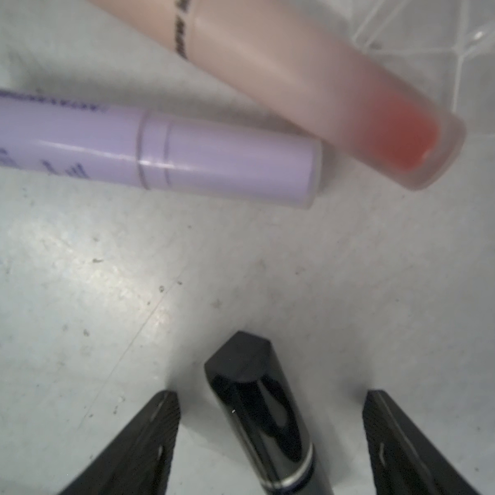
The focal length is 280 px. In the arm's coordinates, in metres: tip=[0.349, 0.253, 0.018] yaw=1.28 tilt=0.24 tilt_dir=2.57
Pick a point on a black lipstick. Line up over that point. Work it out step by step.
Black lipstick: at (263, 412)
Going straight down, the gripper lands at: (272, 405)
Gap right in the picture ≈ -0.003 m
Gap up in the picture ≈ 0.014 m (measured parallel to the ground, though from here the point appears below the landing spot)
Picture right, in the arm's axes = (cos(yaw), sin(yaw)) = (cos(1.28), sin(1.28)) = (0.287, 0.958)
Picture up, in the arm's axes = (-sin(yaw), cos(yaw)) = (-0.958, 0.287)
Move = gap right · picture right + gap up · picture up = -0.003 · (0.287, 0.958) + 0.014 · (-0.958, 0.287) = (-0.014, 0.001) m
Goal = tip + move = (0.349, 0.253) + (-0.014, 0.001) = (0.335, 0.254) m
Distance to move = √((-0.014)² + 0.001²) = 0.014 m
Lined up to begin with (within 0.02 m)? 0.014 < 0.02, so yes
